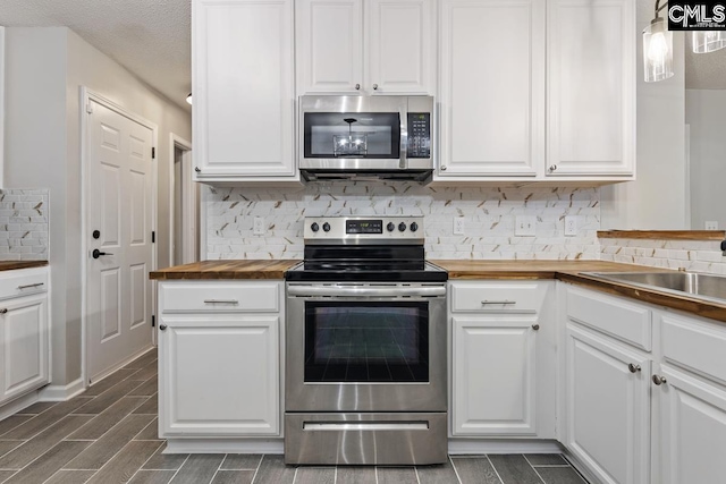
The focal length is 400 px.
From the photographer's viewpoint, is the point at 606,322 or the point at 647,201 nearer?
the point at 606,322

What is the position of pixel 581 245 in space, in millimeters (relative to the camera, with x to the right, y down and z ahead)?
(1328, 21, 2438)

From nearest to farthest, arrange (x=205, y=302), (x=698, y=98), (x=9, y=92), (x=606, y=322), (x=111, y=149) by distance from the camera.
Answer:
(x=606, y=322) < (x=205, y=302) < (x=698, y=98) < (x=9, y=92) < (x=111, y=149)

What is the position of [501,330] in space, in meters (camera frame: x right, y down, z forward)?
(0.64, 0.41, 1.85)

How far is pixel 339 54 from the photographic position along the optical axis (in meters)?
2.10

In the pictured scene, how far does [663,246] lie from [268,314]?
1941 mm

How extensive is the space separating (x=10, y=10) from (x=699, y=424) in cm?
381

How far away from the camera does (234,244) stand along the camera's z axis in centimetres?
243

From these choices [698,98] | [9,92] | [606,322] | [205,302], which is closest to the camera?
[606,322]

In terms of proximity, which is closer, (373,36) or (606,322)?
(606,322)

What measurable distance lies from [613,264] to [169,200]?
12.3 ft

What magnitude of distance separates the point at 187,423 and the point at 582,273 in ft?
6.21

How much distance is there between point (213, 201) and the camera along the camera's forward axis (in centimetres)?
244

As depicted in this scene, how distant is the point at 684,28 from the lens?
59.6 inches

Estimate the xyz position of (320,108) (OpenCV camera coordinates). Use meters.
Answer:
(-0.22, -0.68, 2.04)

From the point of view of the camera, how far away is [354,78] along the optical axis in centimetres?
211

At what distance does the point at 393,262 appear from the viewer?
2.24 m

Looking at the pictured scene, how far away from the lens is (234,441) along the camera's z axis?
191cm

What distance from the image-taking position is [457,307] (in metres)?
1.85

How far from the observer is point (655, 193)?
7.69 ft

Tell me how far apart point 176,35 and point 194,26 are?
2.66ft

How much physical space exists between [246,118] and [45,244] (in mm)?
1656
